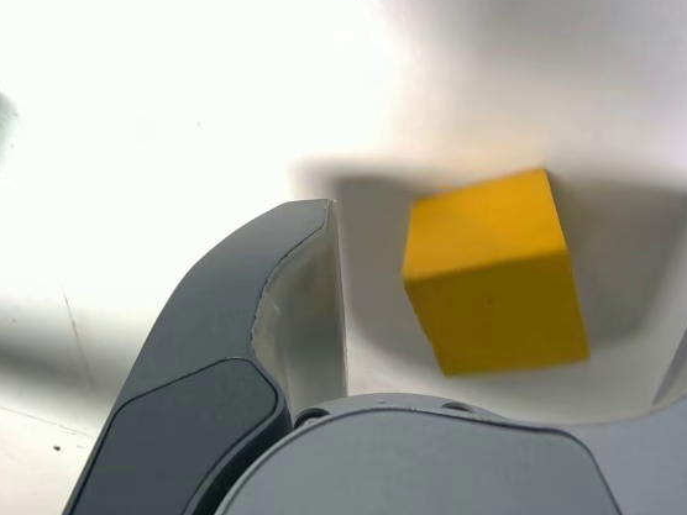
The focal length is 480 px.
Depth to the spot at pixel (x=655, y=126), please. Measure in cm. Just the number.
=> 12.8
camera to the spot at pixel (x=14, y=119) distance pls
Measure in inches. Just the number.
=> 6.6
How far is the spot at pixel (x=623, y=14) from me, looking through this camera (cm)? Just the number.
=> 11.4
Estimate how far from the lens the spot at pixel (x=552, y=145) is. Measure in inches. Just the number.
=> 5.4
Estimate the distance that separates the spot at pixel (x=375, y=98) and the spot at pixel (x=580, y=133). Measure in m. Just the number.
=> 0.058
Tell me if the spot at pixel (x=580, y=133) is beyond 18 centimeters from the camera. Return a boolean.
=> false
